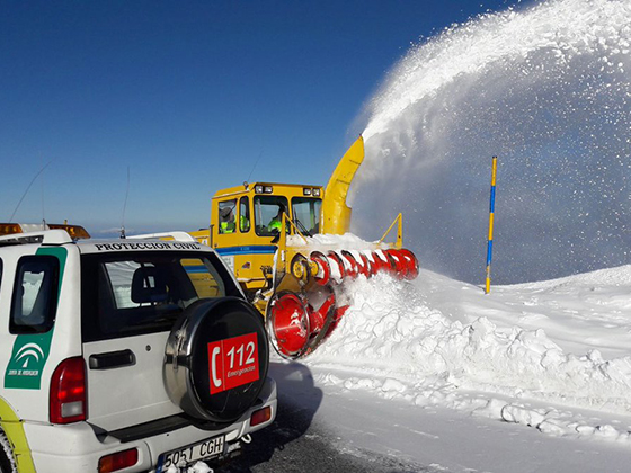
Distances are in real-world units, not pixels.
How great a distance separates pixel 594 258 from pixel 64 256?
18.7 meters

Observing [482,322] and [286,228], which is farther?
[286,228]

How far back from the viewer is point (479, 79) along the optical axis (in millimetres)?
11816

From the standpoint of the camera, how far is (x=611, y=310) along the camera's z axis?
30.9 ft

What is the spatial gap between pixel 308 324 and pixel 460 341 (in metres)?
2.25

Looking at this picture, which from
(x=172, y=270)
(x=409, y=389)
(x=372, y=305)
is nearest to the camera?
(x=172, y=270)

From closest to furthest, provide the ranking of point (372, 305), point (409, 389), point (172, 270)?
1. point (172, 270)
2. point (409, 389)
3. point (372, 305)

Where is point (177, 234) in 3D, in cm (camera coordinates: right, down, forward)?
(-112, -1, 431)

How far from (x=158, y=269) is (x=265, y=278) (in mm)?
5905

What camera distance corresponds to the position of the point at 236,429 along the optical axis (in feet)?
11.8

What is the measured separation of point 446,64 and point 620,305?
6128 mm

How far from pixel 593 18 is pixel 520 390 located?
9.35 metres

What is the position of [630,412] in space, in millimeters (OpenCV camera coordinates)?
(2904, 1628, 5057)

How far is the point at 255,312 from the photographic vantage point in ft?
12.2

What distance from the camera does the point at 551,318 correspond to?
27.9ft

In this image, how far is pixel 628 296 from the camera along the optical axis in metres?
9.76

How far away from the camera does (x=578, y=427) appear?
4.76 metres

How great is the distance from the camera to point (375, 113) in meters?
11.9

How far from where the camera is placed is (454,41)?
40.1 ft

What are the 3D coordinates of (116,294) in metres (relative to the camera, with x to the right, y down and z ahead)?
(-1.30, 0.38, 3.45)

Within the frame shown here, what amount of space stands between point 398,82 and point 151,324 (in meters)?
10.3

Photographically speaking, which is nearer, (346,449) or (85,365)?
(85,365)

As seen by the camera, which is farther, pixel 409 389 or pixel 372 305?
pixel 372 305
